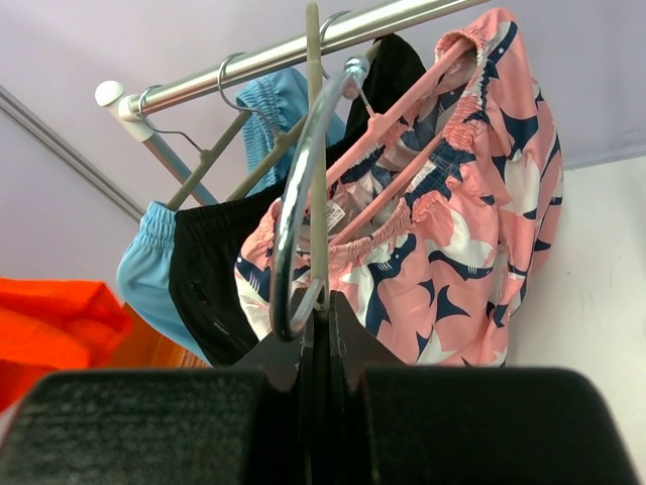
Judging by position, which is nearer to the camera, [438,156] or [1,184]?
[438,156]

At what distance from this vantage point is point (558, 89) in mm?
608

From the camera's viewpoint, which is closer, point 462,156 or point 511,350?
point 462,156

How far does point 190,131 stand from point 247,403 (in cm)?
86.0

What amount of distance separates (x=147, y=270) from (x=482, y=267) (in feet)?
1.109

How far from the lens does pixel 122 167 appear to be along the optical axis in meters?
0.936

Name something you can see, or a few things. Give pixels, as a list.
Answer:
- hanger bar [316,202]

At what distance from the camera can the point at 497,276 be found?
16.81 inches

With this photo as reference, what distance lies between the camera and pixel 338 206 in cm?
35.8

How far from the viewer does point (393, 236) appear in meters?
0.344

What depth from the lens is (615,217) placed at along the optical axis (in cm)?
60.9

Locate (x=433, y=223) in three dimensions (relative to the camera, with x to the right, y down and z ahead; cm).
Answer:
(9.9, -2.1, 36.7)

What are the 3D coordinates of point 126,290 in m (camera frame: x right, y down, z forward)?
(-0.201, 0.044, 0.394)

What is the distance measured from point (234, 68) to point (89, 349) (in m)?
0.343

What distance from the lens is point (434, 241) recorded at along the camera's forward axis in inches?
14.76

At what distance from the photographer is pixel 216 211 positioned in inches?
13.42

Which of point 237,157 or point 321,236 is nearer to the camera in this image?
point 321,236

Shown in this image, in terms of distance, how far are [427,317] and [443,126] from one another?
19.2 centimetres
